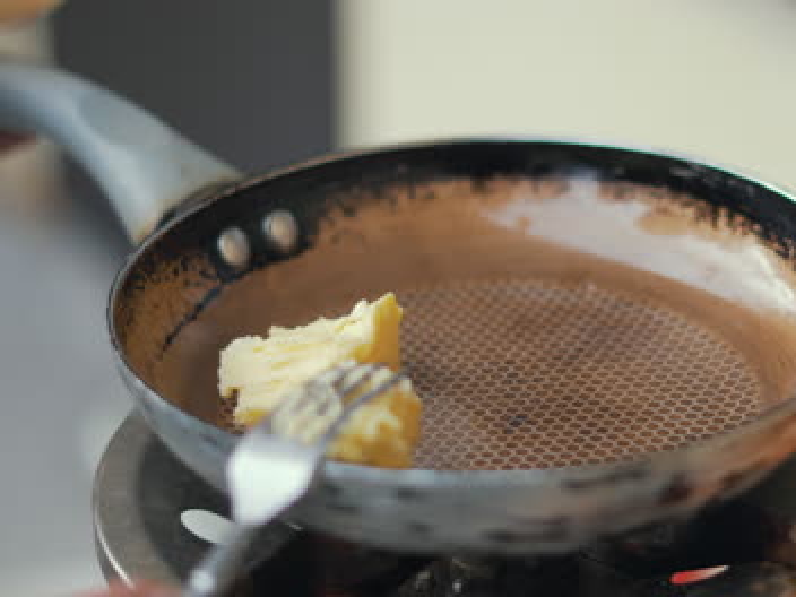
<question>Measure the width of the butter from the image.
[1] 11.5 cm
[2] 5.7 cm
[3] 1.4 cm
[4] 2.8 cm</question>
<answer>2</answer>
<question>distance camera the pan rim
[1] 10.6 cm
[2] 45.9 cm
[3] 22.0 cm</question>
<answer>2</answer>
